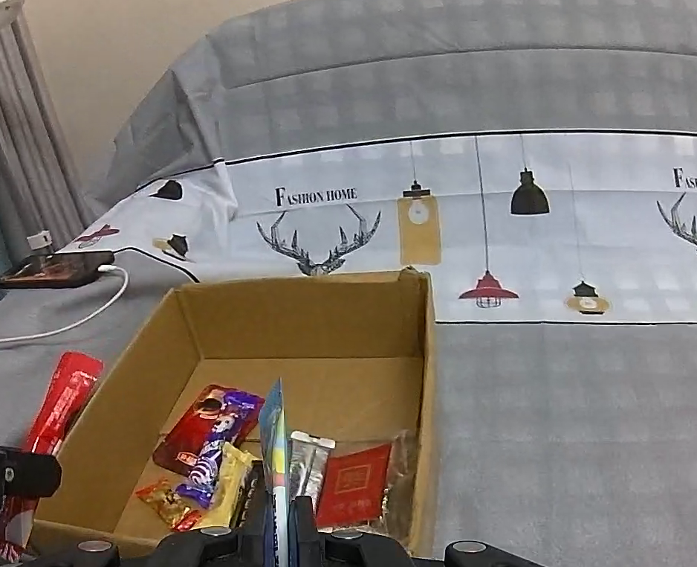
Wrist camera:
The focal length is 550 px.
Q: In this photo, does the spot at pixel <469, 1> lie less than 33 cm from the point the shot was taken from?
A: no
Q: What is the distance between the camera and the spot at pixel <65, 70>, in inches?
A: 42.7 in
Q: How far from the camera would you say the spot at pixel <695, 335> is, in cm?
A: 60.2 cm
